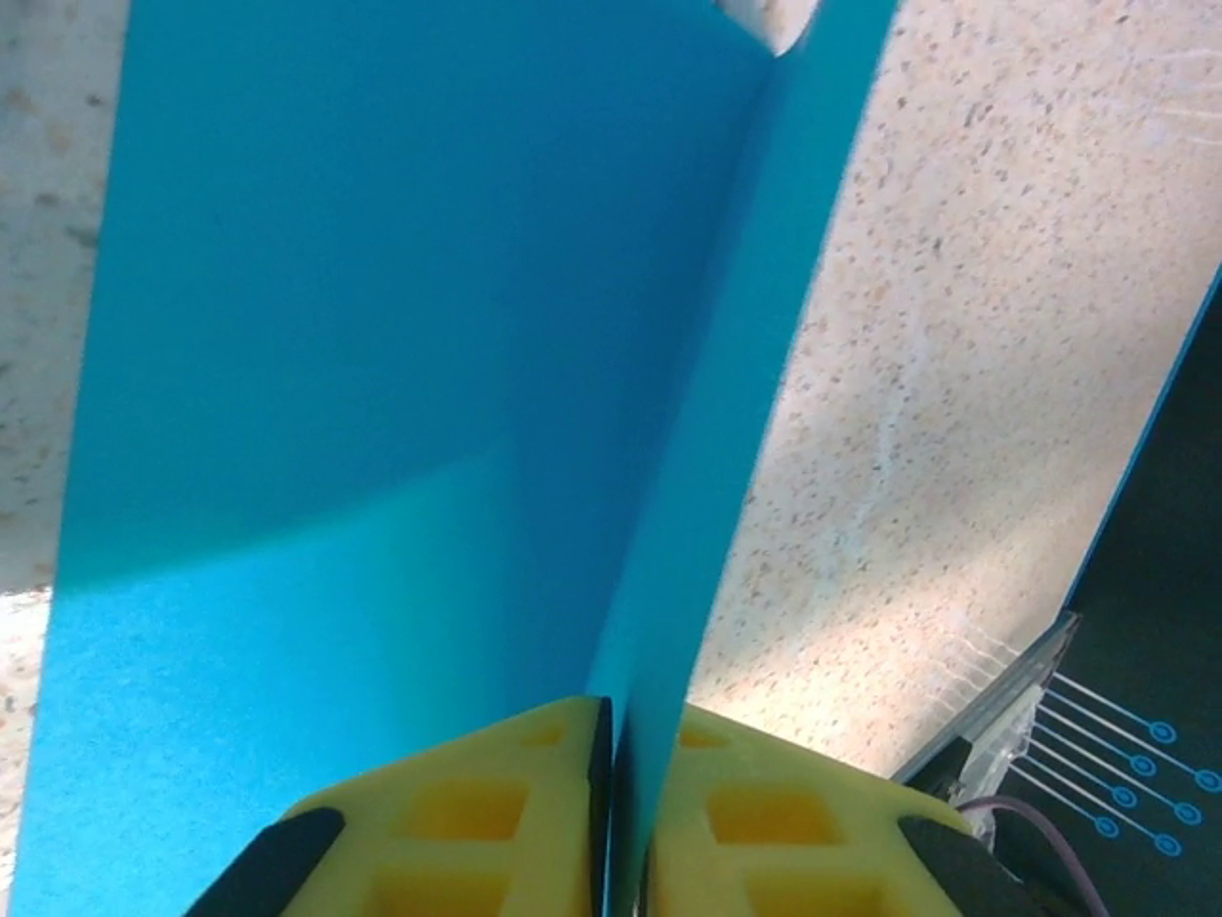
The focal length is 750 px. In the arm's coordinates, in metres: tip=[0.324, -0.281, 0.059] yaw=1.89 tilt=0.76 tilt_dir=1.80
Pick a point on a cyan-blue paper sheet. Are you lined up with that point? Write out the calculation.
Cyan-blue paper sheet: at (455, 272)
Where the gripper would land if lowered straight down: (426, 559)
Gap right in the image ≈ 0.011 m
Gap up in the image ≈ 0.046 m
Image right, in the arm's axes = (cos(yaw), sin(yaw)) = (cos(1.89), sin(1.89)) = (-0.314, 0.949)
Image up, in the arm's axes = (-sin(yaw), cos(yaw)) = (-0.949, -0.314)
Move = gap right × image right + gap up × image up = 0.011 × (-0.314, 0.949) + 0.046 × (-0.949, -0.314) = (-0.047, -0.004) m
New position = tip + move = (0.324, -0.281) + (-0.047, -0.004) = (0.277, -0.285) m
Distance to move = √((-0.047)² + (-0.004)²) = 0.047 m
Lined up (within 0.02 m)? 0.047 ≥ 0.02, so no
